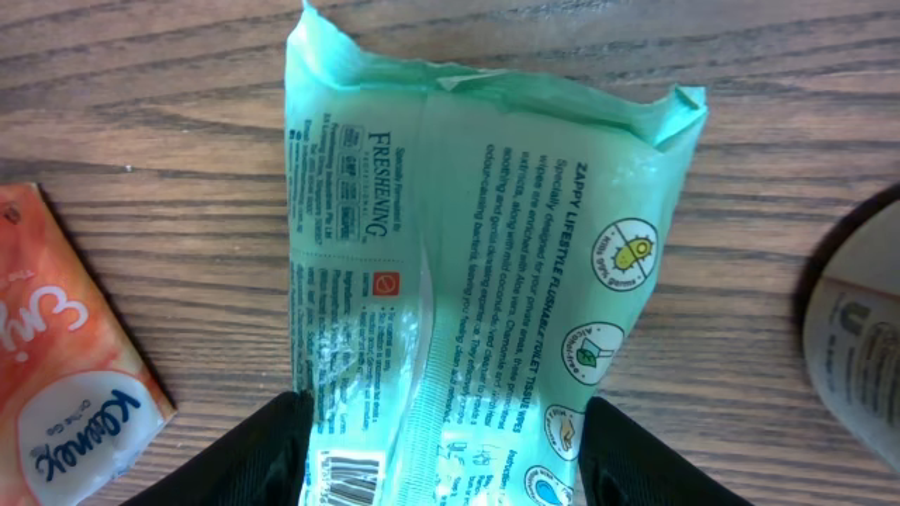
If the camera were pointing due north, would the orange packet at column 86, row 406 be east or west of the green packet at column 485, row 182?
West.
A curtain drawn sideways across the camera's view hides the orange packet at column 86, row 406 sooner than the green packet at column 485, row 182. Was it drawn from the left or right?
Left.
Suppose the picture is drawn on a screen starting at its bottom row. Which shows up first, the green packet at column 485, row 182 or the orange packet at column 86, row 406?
The orange packet.
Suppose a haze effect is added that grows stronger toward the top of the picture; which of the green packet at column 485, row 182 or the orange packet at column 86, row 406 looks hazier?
The green packet.
